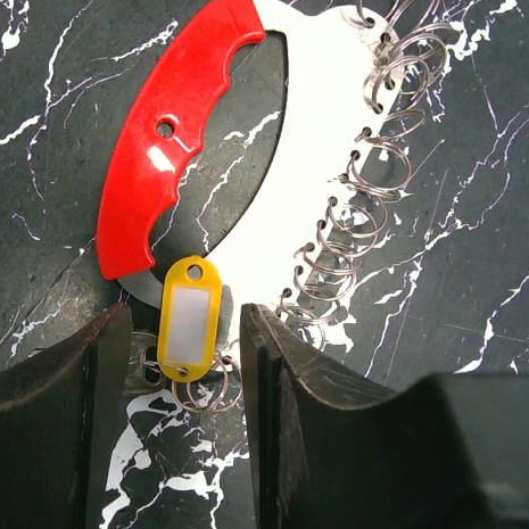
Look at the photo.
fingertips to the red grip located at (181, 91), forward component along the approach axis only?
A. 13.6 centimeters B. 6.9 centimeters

B

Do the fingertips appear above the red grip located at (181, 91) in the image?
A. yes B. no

B

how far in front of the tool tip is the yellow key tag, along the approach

1.3 centimeters

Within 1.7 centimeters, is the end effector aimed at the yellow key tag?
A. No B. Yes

B

